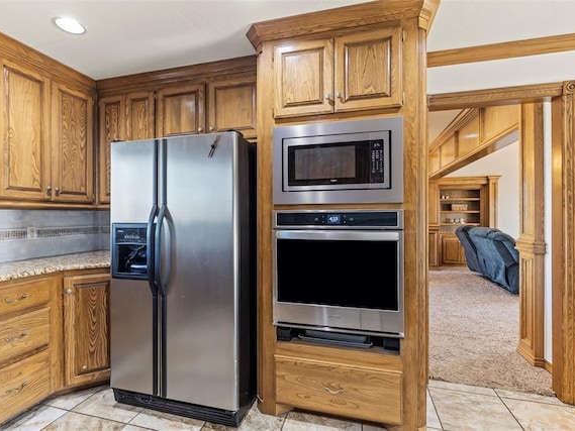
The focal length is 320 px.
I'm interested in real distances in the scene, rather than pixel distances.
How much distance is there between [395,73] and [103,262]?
2312 millimetres

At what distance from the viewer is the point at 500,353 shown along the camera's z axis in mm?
2914

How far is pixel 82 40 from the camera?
2.11m

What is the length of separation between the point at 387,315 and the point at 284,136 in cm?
120

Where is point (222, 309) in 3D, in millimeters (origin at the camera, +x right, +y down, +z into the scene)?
(-388, 561, 1884)

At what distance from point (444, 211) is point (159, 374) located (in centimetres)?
818

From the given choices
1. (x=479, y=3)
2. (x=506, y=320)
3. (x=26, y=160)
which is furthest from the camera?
(x=506, y=320)

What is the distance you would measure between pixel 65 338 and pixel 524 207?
3885 millimetres

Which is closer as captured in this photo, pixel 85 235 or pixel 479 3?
pixel 479 3

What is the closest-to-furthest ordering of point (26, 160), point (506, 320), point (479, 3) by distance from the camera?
point (479, 3) < point (26, 160) < point (506, 320)

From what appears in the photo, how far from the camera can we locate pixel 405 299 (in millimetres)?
1758

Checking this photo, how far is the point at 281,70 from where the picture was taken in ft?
6.46

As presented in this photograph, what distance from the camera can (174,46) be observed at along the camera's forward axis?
2208 millimetres

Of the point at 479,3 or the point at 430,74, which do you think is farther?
the point at 430,74

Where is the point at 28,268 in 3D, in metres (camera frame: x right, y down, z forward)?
(-1.66, 0.34, 2.00)

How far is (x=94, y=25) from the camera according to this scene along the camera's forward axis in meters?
1.94

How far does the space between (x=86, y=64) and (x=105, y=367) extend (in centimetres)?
231

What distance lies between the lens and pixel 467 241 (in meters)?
6.22

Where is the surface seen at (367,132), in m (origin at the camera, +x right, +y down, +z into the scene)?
(0.45, -0.47, 1.80)

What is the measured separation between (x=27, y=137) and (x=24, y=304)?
3.85 feet

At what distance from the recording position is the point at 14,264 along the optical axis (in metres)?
2.18

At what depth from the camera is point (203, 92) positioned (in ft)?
8.22

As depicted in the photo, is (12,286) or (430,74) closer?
(12,286)
